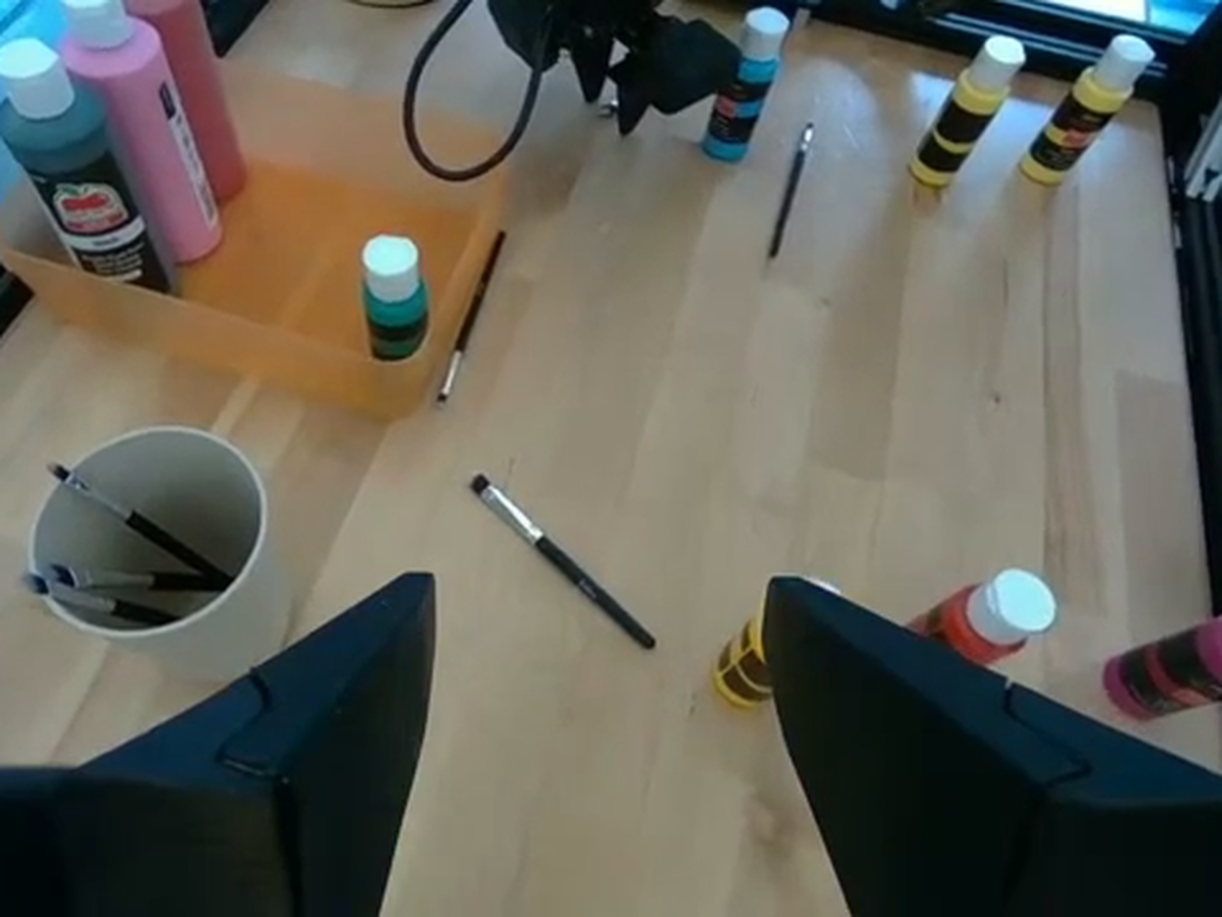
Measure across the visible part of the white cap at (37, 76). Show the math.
Real span: about 2.8 cm
Edges: (5, 93), (62, 65)
Span in pixels = sqrt((62 - 5)^2 + (93 - 65)^2) = 64 px
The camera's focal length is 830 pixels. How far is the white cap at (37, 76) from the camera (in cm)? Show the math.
Depth = focal length * real span / span in pixels = 830 * 2.8 / 64 = 36.3 cm
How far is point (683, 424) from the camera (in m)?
0.489
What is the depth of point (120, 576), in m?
0.329
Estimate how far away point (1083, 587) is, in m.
0.455
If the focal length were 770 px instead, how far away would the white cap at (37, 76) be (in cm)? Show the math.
Depth = focal length * real span / span in pixels = 770 * 2.8 / 64 = 33.7 cm
